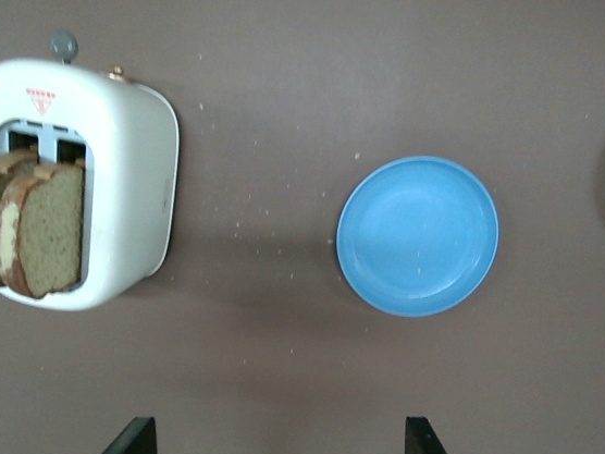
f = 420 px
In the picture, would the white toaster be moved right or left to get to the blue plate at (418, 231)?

right

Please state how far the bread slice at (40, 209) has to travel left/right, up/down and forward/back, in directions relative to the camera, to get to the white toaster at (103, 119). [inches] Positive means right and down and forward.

[+1.4, -3.2, +1.2]

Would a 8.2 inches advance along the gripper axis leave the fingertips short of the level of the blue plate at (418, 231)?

Yes.

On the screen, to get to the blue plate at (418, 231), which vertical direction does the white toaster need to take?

down

